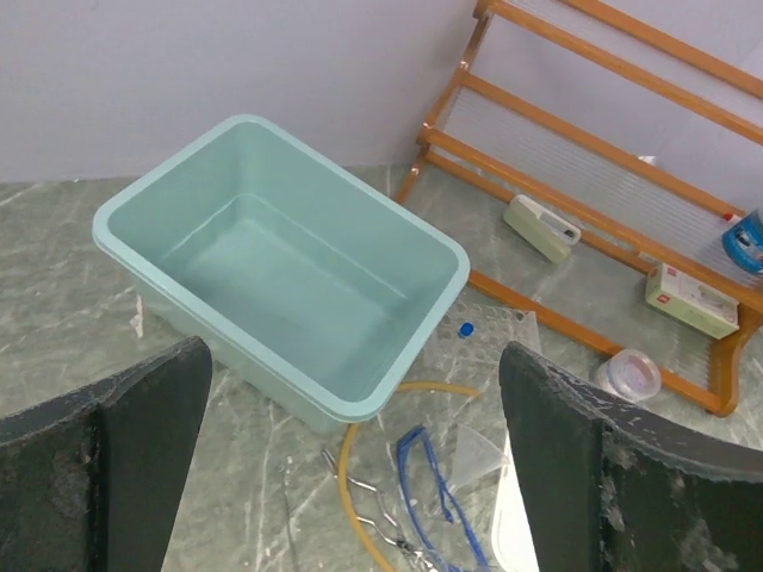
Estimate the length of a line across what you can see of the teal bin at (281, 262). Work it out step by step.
Actual span ≈ 28.8 cm
Opposite edges: (155, 168), (414, 358)
Span in pixels = √((414 - 155)² + (358 - 168)²) = 321 px
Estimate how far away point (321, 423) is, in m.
0.493
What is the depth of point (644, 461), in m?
0.071
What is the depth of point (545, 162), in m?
0.605
